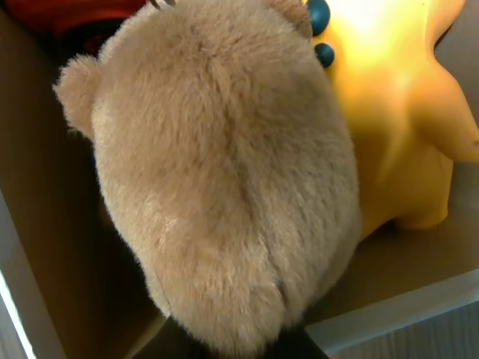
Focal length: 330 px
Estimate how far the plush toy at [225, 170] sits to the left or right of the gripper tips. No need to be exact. 1 mm left
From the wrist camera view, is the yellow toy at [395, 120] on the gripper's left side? no
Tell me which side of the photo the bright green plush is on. The plush isn't bright green but light brown, and it is in the middle of the photo.
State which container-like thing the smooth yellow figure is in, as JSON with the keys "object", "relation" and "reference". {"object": "yellow figure", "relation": "in", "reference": "box"}
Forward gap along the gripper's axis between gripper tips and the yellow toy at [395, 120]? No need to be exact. 53 mm
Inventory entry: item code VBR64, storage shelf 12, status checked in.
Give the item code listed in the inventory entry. VBR64
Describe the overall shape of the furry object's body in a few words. Rounded, elongated oval
